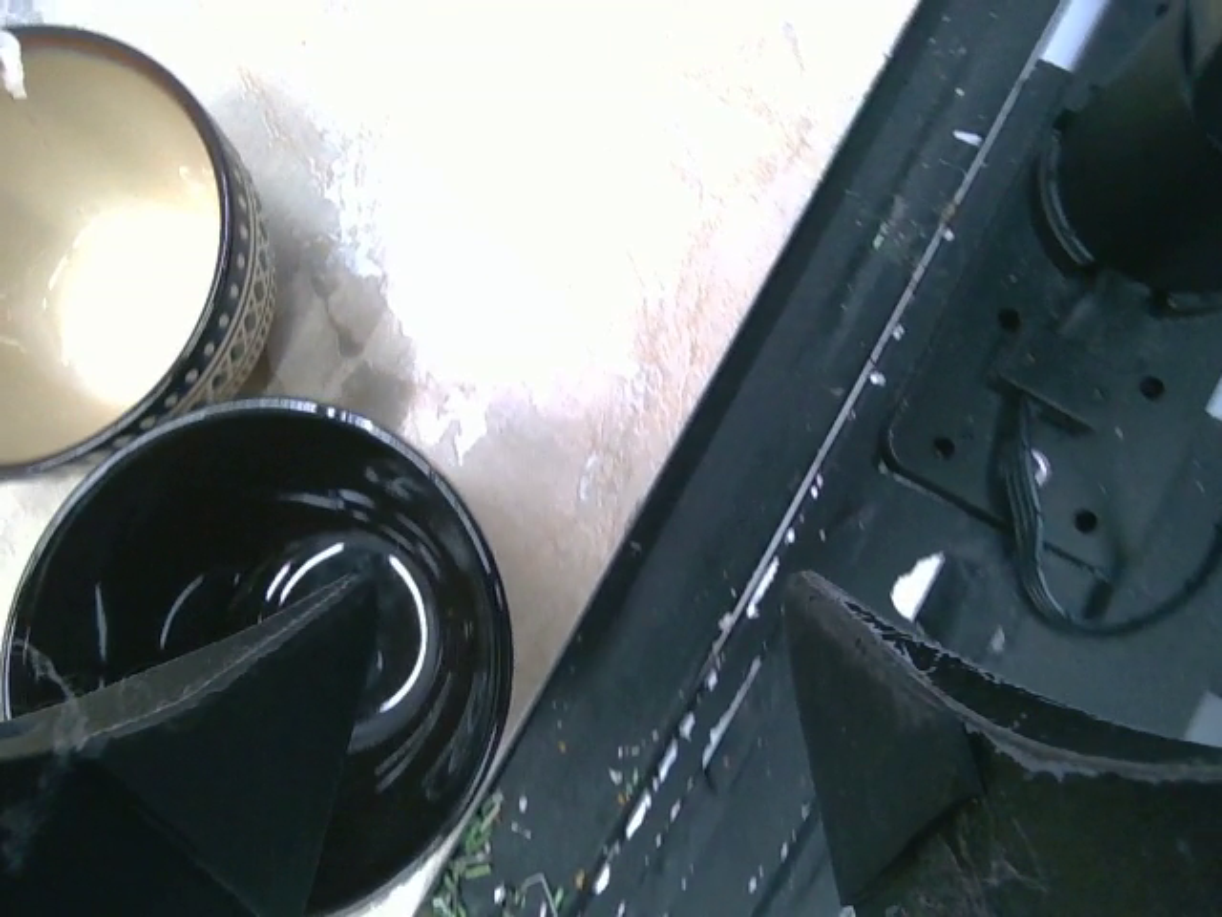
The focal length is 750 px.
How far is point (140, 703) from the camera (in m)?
0.082
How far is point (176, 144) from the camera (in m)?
0.198
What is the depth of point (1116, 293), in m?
0.196
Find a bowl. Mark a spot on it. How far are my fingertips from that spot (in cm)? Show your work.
Where the fingertips would meet: at (579, 590), depth: about 14.8 cm
Bowl: at (138, 277), depth: about 22.3 cm
Ahead = object depth - fingertip depth = 22.3 - 14.8 = 7.5 cm
Right of the fingertips: about -13.8 cm
Down from the fingertips: about -8.2 cm
Straight-line distance = sqrt(ahead^2 + right^2 + down^2) = sqrt(7.5^2 + (-13.8)^2 + (-8.2)^2) = 17.7 cm
